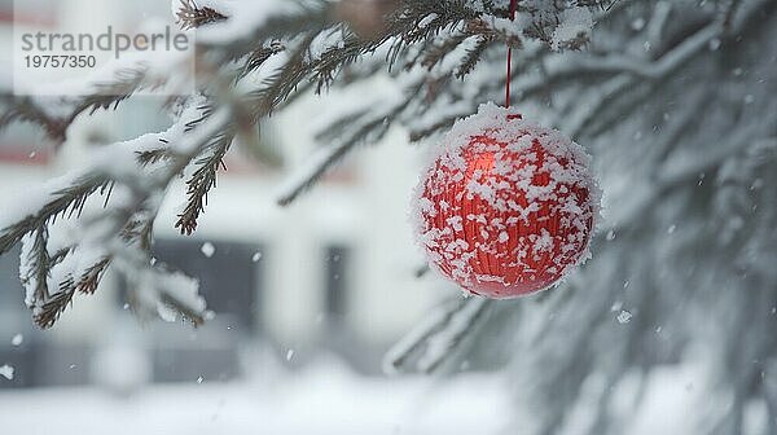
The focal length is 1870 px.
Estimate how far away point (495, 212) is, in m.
0.76
